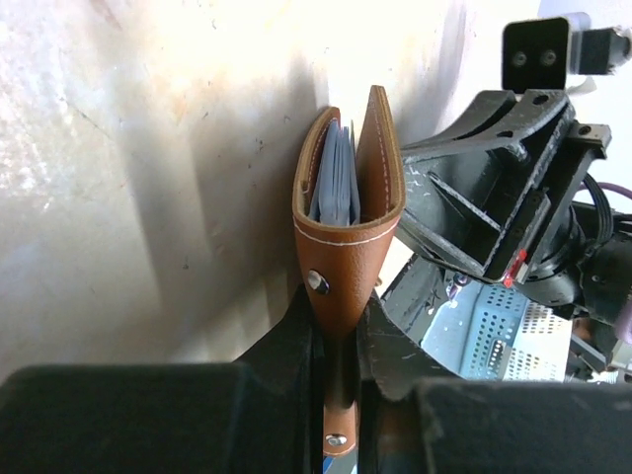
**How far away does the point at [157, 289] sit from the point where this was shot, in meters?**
Roughly 0.104m from the viewpoint.

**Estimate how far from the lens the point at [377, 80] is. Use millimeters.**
Depth: 178mm.

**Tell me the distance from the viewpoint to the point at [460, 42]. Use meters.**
Looks like 0.268m.

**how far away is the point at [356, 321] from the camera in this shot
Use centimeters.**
Roughly 10.5cm from the viewpoint.

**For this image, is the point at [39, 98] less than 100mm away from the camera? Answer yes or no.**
yes

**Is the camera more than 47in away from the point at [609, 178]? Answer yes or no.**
no

